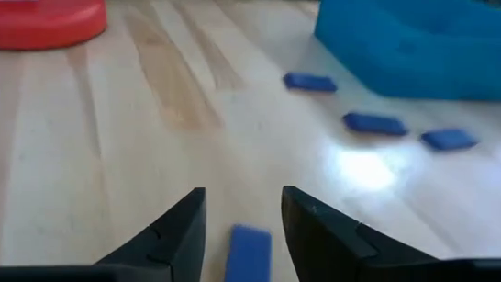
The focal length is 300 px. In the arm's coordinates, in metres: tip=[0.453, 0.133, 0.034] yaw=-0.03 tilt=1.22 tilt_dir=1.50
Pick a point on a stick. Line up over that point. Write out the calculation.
Stick: at (249, 255)
Spot straight below the gripper: (235, 265)
Offset right in the image ~ 0.007 m
Offset up in the image ~ 0.005 m
Image right, in the arm's axes = (cos(yaw), sin(yaw)) = (cos(-0.03), sin(-0.03)) = (1.000, -0.030)
Image up, in the arm's axes = (-sin(yaw), cos(yaw)) = (0.030, 1.000)
Move = offset right * image right + offset up * image up = 0.007 * (1.000, -0.030) + 0.005 * (0.030, 1.000) = (0.007, 0.005) m
Goal = tip + move = (0.453, 0.133) + (0.007, 0.005) = (0.460, 0.138) m
Distance to move = sqrt(0.007**2 + 0.005**2) = 0.009 m
Lined up before moving (within 0.02 m)? 0.009 < 0.02, so yes
